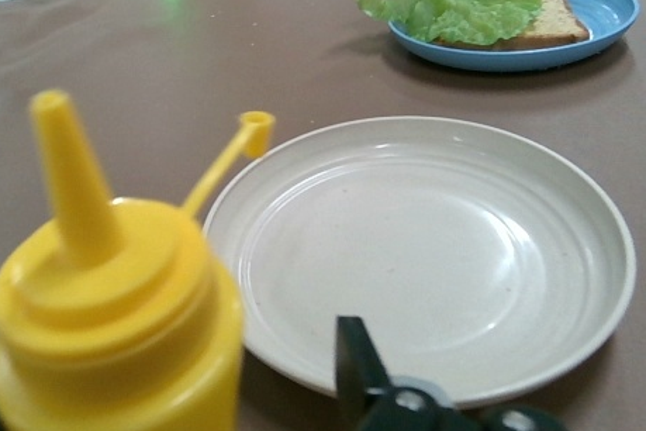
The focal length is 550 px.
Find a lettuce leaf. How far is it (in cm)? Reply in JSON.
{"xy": [483, 14], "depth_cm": 44.8}
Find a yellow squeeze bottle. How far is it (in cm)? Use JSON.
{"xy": [117, 355], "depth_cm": 9.6}
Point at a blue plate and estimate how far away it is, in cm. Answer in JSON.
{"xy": [601, 3], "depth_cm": 47.2}
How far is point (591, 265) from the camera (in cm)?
24.3
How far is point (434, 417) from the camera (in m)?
0.104
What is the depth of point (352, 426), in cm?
12.9
